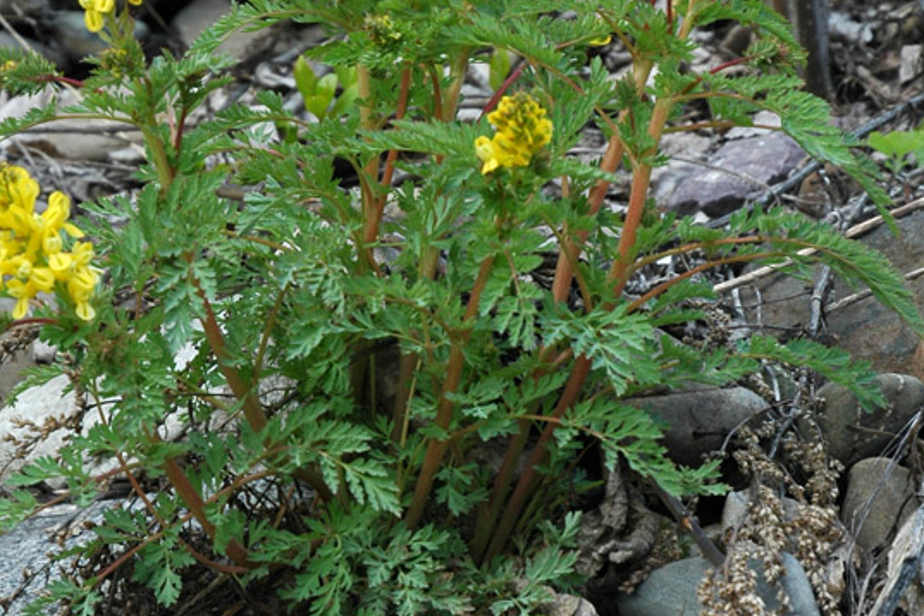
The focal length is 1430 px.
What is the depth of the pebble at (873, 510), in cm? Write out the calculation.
Edges: (869, 457), (869, 553)
Actual size ~ 16.6 cm
Size in pixels = 553 - 457 = 96 px
Depth = focal length * actual size / size in pixels = 1430 * 16.6 / 96 = 247.3 cm
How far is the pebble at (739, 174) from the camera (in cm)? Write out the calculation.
Edges: (657, 207), (798, 145)
Actual size ~ 39.0 cm
Size in pixels = sqrt((798 - 657)**2 + (207 - 145)**2) = 154 px
Depth = focal length * actual size / size in pixels = 1430 * 39.0 / 154 = 362.1 cm
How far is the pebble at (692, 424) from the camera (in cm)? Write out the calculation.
Edges: (673, 460), (762, 397)
Actual size ~ 19.9 cm
Size in pixels = sqrt((762 - 673)**2 + (460 - 397)**2) = 109 px
Depth = focal length * actual size / size in pixels = 1430 * 19.9 / 109 = 261.1 cm
